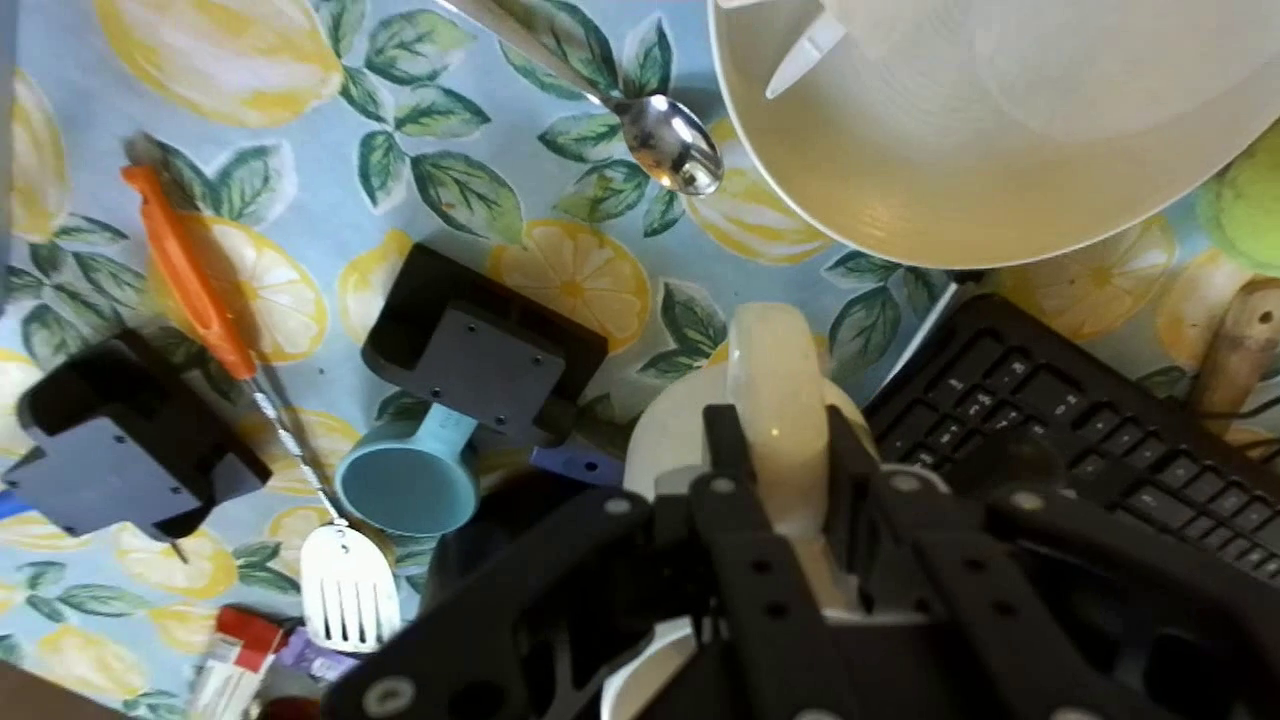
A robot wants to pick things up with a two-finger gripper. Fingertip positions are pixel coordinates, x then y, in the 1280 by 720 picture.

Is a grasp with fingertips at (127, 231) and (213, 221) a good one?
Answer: Yes

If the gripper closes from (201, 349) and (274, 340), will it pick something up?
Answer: Yes

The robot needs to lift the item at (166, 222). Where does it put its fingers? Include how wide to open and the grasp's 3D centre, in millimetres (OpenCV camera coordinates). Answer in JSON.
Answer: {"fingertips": [[182, 318], [256, 310]], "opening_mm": 36, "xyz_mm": [-198, -24, 342]}

